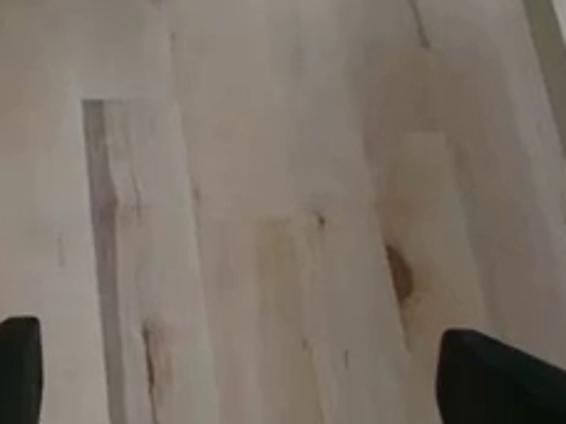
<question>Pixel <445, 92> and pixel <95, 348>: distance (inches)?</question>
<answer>9 in</answer>
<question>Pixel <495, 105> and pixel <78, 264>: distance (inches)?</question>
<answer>9 in</answer>
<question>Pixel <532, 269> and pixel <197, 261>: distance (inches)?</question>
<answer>6 in</answer>
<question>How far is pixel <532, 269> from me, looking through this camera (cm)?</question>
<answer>40 cm</answer>
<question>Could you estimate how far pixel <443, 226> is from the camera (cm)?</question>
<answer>39 cm</answer>
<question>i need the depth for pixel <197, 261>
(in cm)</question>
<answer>34 cm</answer>
